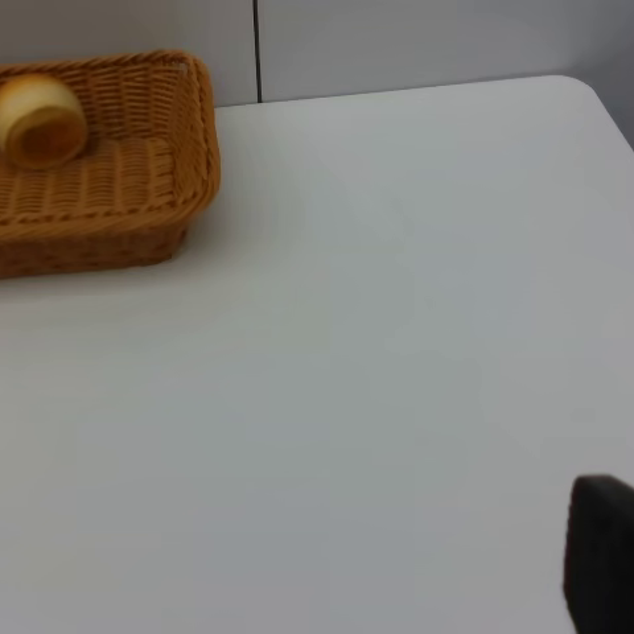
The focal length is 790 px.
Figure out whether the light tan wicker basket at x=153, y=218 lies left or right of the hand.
Left for the light tan wicker basket at x=153, y=218.
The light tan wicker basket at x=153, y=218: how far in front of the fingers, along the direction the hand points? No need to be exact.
Looks like 0.38m.
